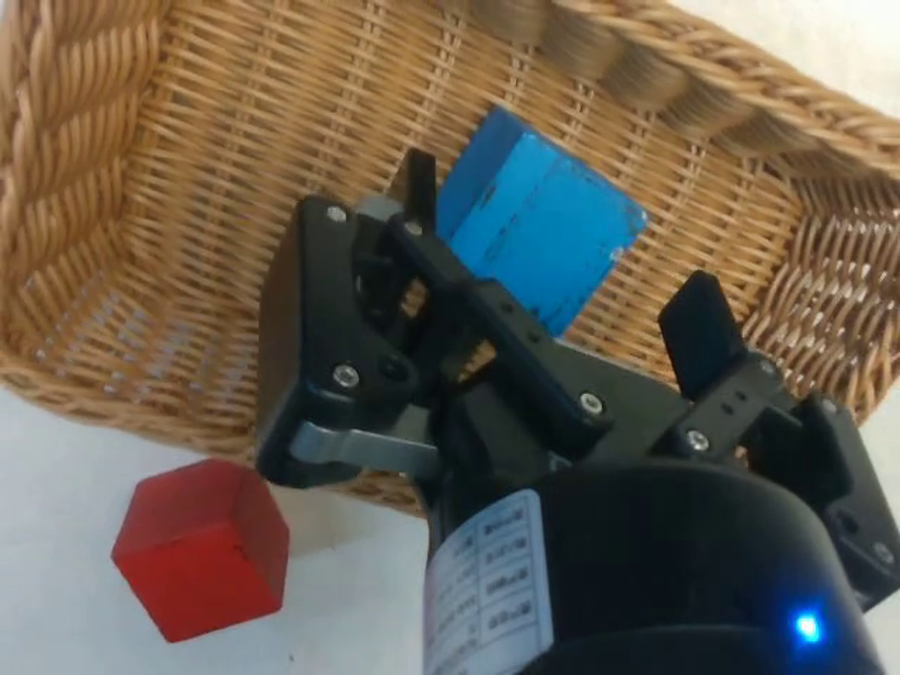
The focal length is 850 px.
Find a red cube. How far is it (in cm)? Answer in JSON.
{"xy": [201, 544], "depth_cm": 32.6}
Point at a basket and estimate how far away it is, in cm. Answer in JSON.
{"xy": [170, 127], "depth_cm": 29.1}
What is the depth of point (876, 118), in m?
0.258
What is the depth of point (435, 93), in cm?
29.3
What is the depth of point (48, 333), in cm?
28.2
